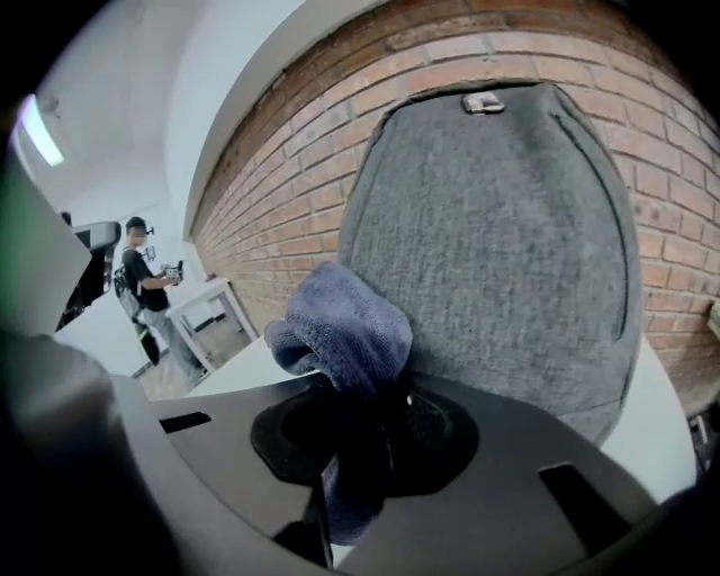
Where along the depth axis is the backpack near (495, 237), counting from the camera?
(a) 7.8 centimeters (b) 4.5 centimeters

(a) 7.8 centimeters

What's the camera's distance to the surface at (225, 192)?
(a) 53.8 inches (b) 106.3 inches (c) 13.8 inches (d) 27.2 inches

(d) 27.2 inches

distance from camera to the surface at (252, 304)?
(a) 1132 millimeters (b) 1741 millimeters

(a) 1132 millimeters

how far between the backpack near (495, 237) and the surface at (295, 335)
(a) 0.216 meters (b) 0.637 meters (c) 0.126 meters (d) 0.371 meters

(c) 0.126 meters

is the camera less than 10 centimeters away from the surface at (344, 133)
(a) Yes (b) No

(b) No

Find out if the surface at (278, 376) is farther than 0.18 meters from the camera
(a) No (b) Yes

(b) Yes

